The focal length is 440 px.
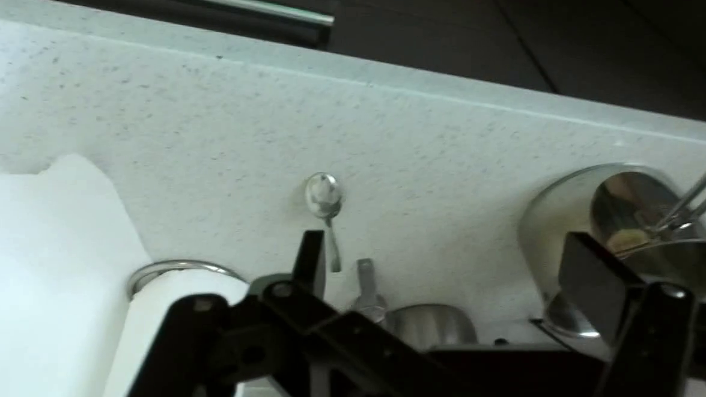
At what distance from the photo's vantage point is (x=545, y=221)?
41.8 centimetres

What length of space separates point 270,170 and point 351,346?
1.028ft

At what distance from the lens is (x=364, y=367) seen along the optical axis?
0.08m

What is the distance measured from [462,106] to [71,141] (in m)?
0.31

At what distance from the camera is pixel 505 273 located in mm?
549

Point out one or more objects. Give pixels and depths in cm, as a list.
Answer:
- pot (554,218): 40.8 cm

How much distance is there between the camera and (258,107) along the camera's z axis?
0.34 metres

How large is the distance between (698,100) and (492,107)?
0.35 meters

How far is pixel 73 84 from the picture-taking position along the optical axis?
1.021ft

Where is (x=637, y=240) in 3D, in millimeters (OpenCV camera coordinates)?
(223, 33, 343)

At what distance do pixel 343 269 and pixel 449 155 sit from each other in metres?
0.20

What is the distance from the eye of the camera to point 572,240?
0.489ft

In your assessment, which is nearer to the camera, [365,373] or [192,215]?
[365,373]

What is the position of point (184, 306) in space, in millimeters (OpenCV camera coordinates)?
(-40, 26, 106)

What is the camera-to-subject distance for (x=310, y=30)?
1.214 feet

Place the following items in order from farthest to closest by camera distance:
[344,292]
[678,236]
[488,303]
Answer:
[488,303] > [344,292] > [678,236]

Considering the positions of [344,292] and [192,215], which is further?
[344,292]

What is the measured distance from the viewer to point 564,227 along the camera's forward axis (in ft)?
1.30
